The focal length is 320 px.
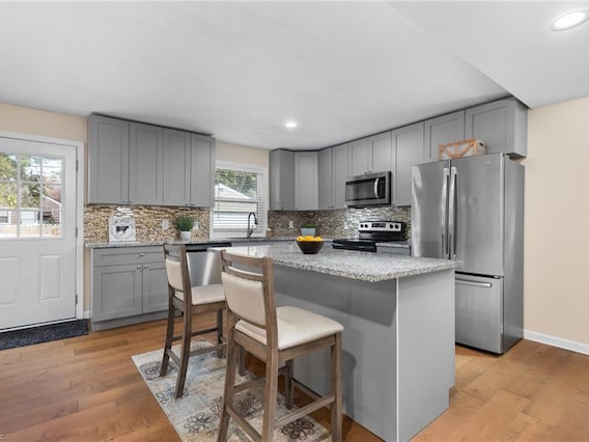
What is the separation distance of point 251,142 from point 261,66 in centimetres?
256

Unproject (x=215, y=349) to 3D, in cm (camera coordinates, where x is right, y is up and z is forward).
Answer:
(-59, -95, 241)

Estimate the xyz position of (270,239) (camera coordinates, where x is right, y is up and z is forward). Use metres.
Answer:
(-0.38, -0.28, 5.06)

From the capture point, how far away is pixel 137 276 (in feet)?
12.6

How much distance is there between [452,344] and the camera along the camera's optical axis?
2039mm

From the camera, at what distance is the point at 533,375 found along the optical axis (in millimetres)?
2498

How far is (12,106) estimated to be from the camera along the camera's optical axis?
3.58 m

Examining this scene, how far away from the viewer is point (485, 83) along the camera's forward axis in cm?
288

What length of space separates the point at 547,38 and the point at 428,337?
1.99m

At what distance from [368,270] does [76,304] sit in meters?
3.89

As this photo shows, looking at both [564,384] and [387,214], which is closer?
[564,384]

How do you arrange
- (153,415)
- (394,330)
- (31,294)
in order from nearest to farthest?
(394,330), (153,415), (31,294)

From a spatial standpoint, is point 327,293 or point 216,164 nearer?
point 327,293

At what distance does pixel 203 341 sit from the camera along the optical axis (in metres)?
3.22

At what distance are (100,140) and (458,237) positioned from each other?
4.12 m

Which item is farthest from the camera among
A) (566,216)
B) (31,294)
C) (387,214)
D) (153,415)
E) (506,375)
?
(387,214)

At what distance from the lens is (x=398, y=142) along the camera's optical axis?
4289 millimetres

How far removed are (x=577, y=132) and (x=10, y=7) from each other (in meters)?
4.46

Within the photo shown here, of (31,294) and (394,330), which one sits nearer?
(394,330)

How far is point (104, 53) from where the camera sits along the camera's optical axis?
96.6 inches

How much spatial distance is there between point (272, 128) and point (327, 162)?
1438 mm

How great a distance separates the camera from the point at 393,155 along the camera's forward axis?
14.3ft

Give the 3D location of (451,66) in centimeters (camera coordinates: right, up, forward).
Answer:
(127, 125, 259)
